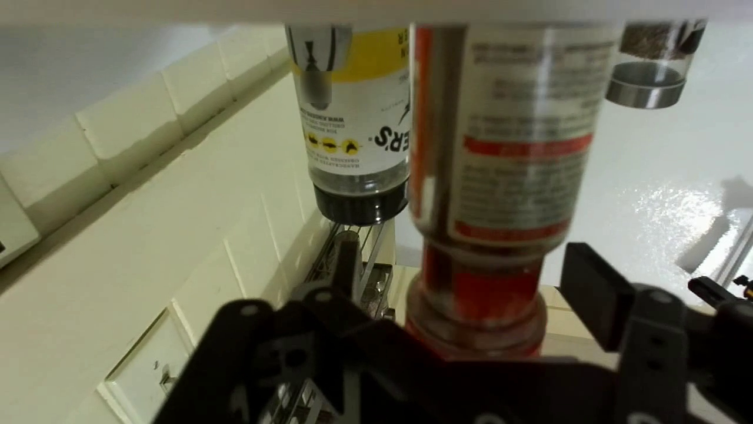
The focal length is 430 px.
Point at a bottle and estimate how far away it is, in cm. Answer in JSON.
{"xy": [511, 136], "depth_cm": 8.3}
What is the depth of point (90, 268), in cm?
26.9
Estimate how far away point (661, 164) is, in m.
0.738
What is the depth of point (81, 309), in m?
0.266
